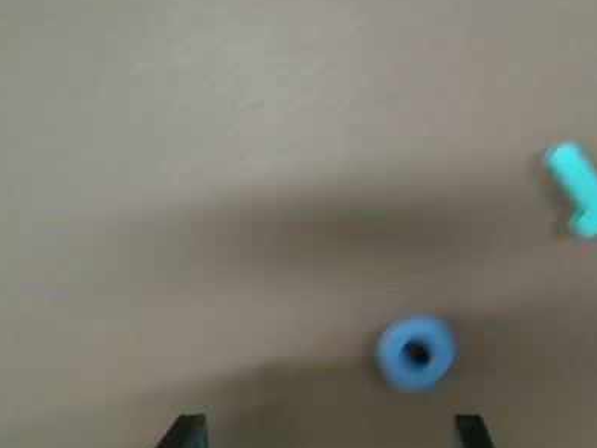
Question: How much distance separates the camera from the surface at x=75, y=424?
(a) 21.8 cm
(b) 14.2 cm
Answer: a

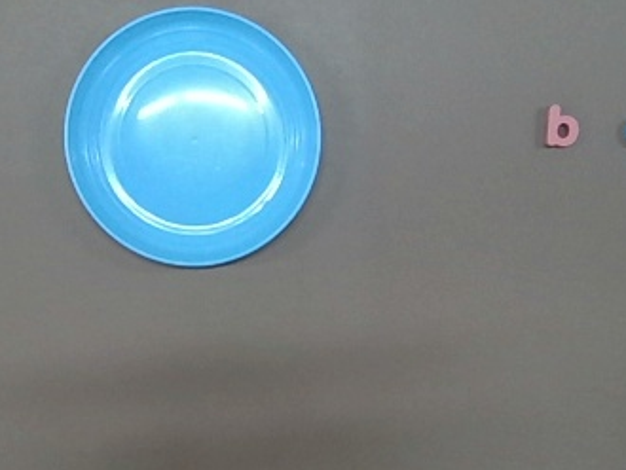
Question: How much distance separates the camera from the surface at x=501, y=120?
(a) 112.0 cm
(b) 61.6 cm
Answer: b

